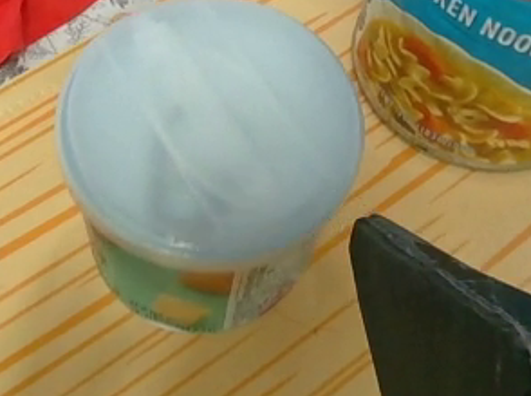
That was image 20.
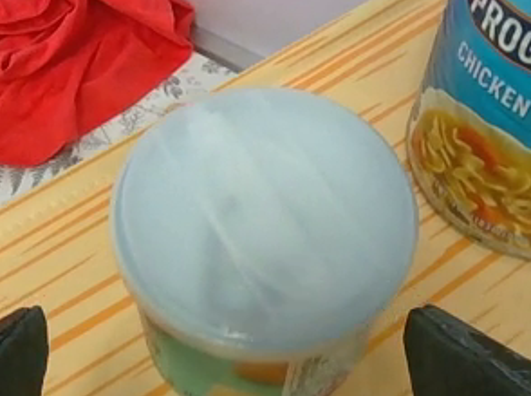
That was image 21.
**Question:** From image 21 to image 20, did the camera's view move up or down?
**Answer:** down

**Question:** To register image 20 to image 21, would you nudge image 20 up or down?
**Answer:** down

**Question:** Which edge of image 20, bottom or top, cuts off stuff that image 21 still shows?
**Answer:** top

